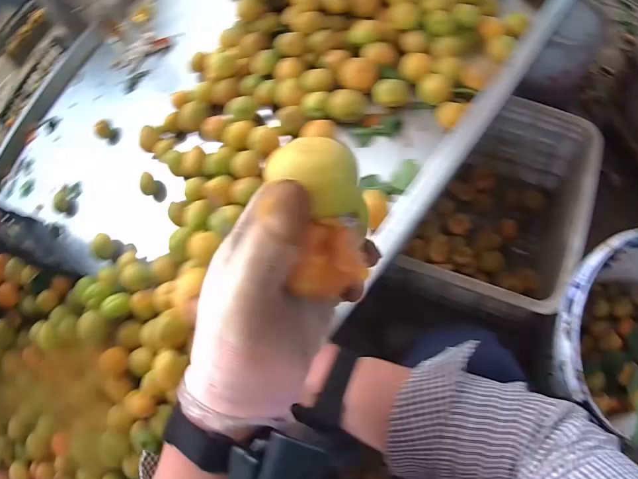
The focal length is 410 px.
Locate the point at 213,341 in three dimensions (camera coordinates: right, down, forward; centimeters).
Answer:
(-5.5, 5.1, 20.0)

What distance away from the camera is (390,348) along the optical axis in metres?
0.751

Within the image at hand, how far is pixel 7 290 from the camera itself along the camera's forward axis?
1.764 ft

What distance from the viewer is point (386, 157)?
1.771 feet

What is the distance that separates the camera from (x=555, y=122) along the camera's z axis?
613mm

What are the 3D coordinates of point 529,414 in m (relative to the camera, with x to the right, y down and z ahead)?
(0.158, 0.134, 0.259)

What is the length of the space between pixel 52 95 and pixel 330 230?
3.411 feet

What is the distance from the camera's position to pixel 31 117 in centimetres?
85.4

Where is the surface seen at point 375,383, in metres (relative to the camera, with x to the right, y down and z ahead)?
(0.044, 0.116, 0.312)

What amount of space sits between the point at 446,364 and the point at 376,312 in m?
0.483

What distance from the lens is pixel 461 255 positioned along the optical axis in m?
0.801

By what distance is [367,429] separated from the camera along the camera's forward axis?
30.8 cm

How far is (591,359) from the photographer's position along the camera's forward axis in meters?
0.603

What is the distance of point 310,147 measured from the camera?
0.194 m
